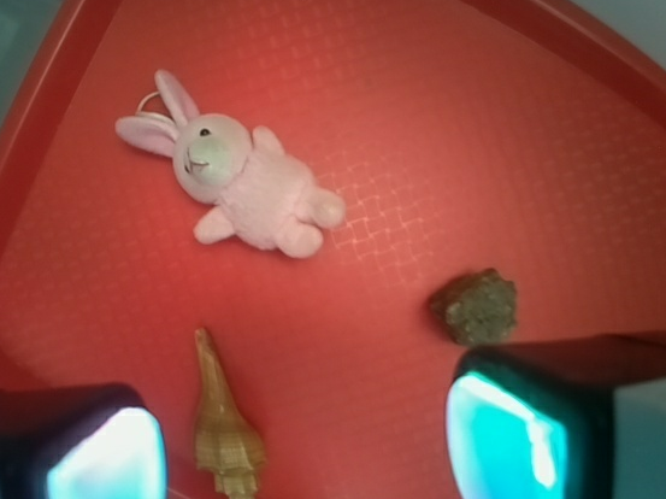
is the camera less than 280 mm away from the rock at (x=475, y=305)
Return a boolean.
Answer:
true
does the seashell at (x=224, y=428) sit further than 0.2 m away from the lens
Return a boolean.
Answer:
false
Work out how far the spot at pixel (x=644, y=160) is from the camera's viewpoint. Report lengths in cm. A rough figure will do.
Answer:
20 cm
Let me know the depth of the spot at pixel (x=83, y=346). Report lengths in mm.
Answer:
182 mm
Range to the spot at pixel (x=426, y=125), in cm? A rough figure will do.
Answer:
19 cm
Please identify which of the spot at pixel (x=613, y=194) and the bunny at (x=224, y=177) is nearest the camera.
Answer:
the bunny at (x=224, y=177)
